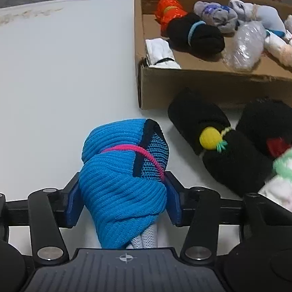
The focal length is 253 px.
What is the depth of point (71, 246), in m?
0.14
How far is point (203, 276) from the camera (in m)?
0.05
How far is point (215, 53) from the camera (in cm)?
26.7
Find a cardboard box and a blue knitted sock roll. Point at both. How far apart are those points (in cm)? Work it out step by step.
Cardboard box: pixel (260, 91), depth ≈ 19.1 cm
Blue knitted sock roll: pixel (123, 179), depth ≈ 11.6 cm
Difference across the image ≈ 12.7 cm
Depth difference = 19.1 - 11.6 = 7.5 cm
Distance = √(difference across the image² + depth difference²) = √(12.7² + 7.5²) = 14.7 cm
